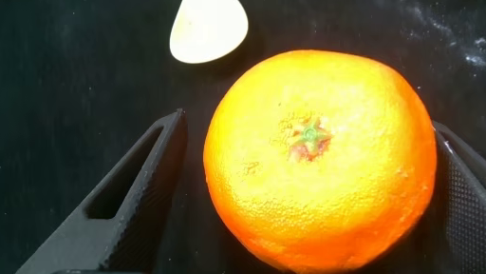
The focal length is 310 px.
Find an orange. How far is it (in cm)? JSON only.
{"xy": [321, 146], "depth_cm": 8.2}
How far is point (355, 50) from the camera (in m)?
0.144
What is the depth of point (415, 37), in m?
0.141
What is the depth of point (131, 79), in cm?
16.0
